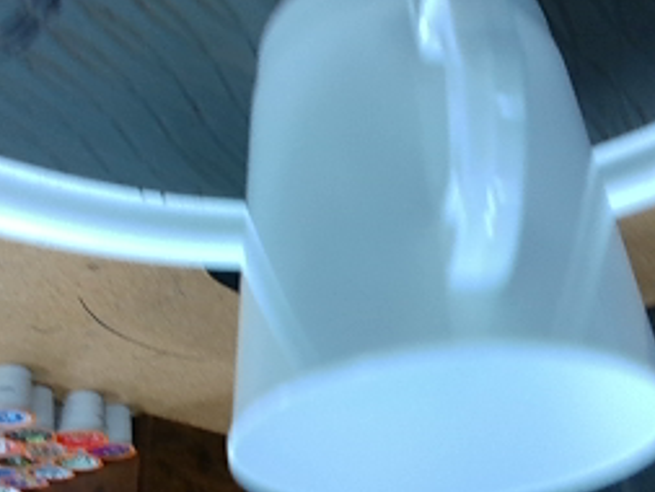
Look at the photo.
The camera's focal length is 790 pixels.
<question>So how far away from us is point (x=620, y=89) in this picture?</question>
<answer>0.181 m</answer>
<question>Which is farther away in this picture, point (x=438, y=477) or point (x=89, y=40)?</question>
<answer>Point (x=89, y=40)</answer>
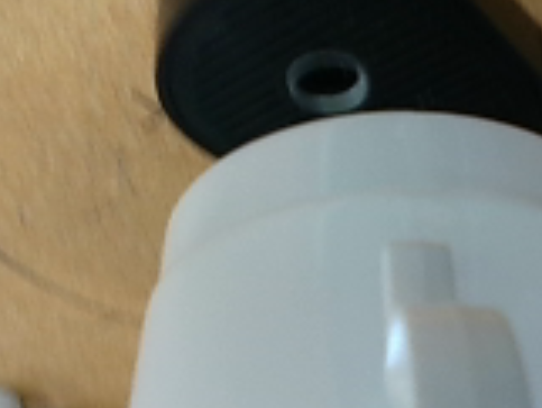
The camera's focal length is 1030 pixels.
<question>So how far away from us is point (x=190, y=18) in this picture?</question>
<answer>0.327 m</answer>
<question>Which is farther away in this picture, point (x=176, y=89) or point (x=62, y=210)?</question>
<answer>Point (x=62, y=210)</answer>
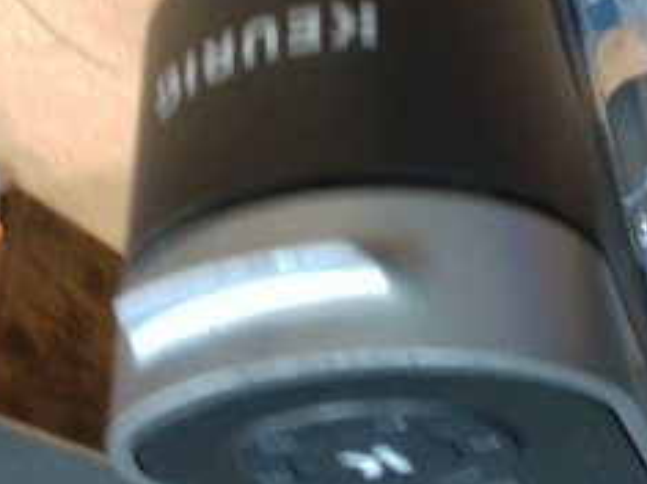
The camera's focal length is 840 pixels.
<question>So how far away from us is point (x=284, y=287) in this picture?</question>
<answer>0.149 m</answer>
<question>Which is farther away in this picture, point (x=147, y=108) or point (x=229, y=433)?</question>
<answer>Point (x=147, y=108)</answer>
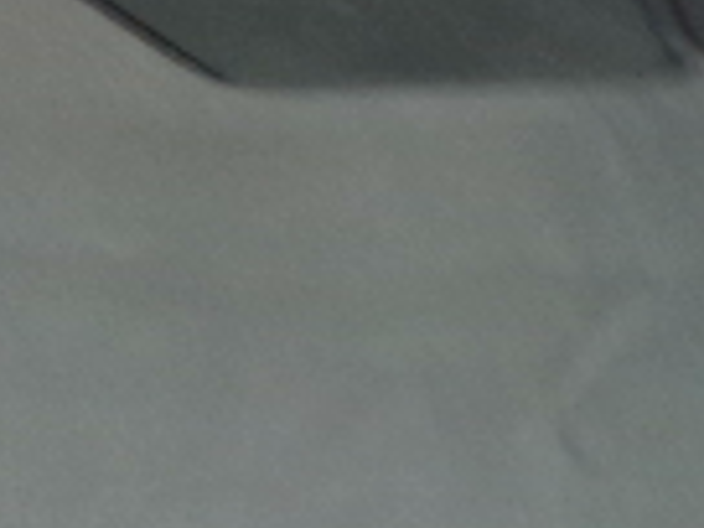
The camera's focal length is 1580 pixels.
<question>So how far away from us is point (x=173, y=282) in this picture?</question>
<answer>0.499 m</answer>
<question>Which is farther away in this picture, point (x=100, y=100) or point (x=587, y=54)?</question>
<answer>Point (x=100, y=100)</answer>
